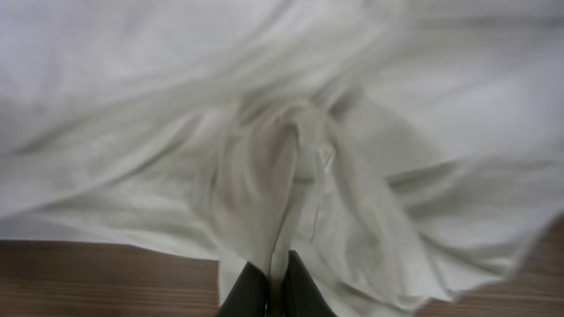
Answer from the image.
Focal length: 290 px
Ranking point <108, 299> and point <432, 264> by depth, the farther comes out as point <108, 299>.
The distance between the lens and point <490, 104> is 17 cm.
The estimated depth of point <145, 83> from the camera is 18 cm.
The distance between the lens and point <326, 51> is 17 cm.
